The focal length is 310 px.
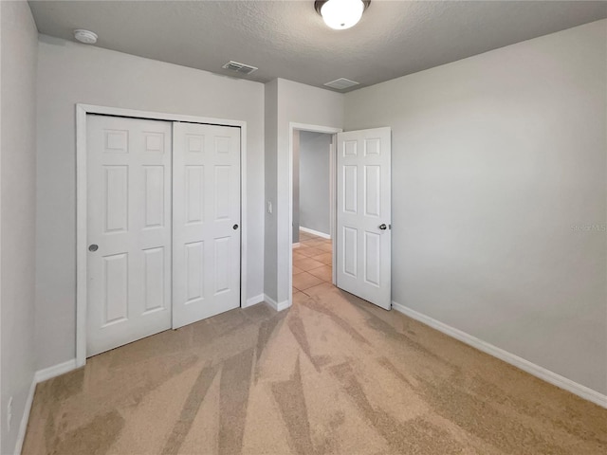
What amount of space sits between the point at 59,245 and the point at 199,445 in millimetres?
1696

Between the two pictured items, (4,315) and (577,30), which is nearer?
(4,315)

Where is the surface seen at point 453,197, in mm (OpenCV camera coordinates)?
(1339, -266, 2719)

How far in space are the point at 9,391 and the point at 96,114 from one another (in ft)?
6.13

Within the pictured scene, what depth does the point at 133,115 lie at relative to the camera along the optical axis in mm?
2463

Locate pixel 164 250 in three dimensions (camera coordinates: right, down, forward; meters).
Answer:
(-1.26, 0.21, 2.78)

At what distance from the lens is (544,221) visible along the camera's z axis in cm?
219

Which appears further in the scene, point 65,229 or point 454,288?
point 454,288

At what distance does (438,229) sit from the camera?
2869mm

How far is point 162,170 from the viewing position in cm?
269

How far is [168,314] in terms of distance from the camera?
2.85 meters

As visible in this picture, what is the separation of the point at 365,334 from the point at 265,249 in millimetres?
1379

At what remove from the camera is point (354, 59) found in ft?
8.34

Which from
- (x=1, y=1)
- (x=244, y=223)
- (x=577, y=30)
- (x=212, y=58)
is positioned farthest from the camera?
(x=244, y=223)

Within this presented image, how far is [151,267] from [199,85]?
1706 mm

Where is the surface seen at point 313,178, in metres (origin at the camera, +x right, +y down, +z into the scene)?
(0.24, -1.18, 7.37)

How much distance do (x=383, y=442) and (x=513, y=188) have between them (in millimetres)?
1995

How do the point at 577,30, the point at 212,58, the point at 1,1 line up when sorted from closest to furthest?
1. the point at 1,1
2. the point at 577,30
3. the point at 212,58

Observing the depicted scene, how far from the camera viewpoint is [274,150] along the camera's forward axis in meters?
3.12

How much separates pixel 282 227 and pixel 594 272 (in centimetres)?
248

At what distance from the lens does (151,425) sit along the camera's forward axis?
1789 mm

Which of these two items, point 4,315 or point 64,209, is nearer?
point 4,315

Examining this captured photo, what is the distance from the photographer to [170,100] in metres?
2.65
